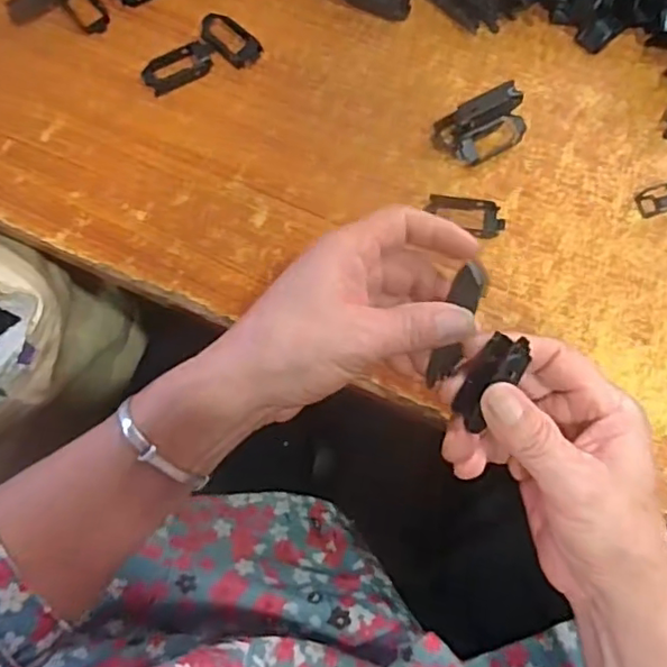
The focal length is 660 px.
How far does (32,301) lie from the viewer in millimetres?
401

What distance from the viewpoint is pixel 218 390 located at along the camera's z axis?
0.30 metres

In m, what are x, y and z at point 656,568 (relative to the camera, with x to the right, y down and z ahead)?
(0.140, 0.099, 0.300)

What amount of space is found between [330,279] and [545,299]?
16.5 centimetres

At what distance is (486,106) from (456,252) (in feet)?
0.44

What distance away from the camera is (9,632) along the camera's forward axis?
30.4 cm

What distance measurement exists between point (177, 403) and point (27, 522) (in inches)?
3.34

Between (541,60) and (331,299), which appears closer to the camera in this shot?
(331,299)

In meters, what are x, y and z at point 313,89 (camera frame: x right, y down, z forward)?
(-0.014, -0.173, 0.441)

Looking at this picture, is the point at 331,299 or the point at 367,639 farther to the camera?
the point at 367,639

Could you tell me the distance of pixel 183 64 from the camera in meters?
0.44

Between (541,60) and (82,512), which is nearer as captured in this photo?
(82,512)

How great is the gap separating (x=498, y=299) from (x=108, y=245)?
0.813 feet

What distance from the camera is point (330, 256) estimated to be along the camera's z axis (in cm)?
31.1

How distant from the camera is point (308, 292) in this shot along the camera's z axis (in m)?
0.30

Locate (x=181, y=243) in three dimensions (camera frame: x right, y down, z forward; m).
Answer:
(-0.098, -0.061, 0.418)

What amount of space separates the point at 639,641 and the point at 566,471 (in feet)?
0.26

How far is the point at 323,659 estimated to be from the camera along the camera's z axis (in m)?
0.38

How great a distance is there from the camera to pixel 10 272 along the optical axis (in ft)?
1.33

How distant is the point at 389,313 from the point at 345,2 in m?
0.28

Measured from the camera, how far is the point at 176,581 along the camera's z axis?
17.16 inches
